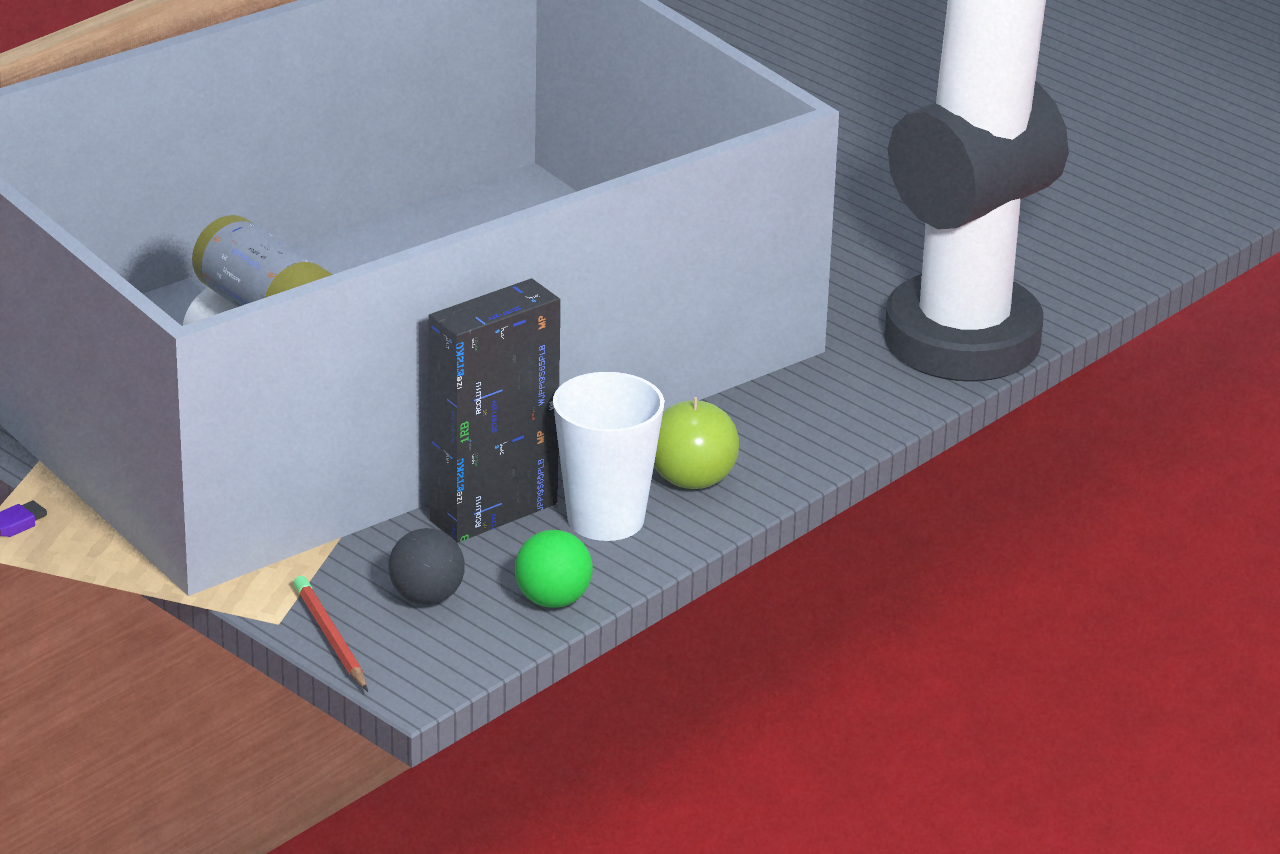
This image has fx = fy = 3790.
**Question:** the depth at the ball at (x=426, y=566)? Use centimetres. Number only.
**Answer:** 273

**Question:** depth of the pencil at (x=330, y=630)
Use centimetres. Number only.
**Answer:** 272

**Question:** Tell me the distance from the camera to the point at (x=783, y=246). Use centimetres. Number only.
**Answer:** 299

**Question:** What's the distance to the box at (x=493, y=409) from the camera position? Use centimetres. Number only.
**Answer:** 279

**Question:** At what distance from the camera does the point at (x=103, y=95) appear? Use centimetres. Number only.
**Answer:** 301

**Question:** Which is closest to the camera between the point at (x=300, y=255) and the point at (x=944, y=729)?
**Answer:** point at (x=300, y=255)

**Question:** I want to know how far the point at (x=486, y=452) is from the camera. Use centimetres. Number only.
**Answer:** 281

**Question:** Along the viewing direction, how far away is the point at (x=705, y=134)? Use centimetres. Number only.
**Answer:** 310

